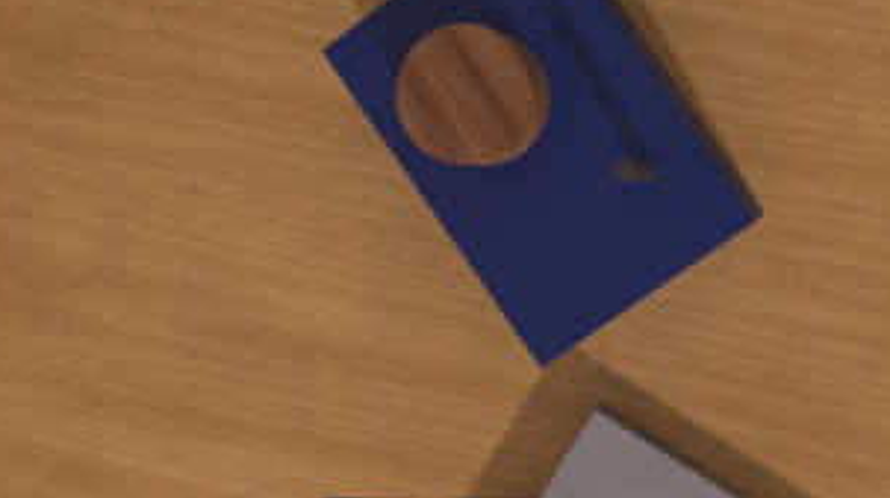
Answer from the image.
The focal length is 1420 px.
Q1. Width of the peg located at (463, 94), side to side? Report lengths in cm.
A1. Around 3.0 cm.

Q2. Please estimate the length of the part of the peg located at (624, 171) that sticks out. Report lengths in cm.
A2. Around 4.1 cm.

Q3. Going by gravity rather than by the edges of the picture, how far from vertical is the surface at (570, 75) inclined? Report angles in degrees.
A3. Around 90°.

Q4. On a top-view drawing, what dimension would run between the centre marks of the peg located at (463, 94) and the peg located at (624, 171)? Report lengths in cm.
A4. Around 4.1 cm.

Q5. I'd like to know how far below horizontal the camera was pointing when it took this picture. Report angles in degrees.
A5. Around 75°.

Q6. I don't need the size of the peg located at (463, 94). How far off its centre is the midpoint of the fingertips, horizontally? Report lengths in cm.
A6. Around 6.6 cm.

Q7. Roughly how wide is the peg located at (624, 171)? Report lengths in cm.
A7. Around 0.5 cm.

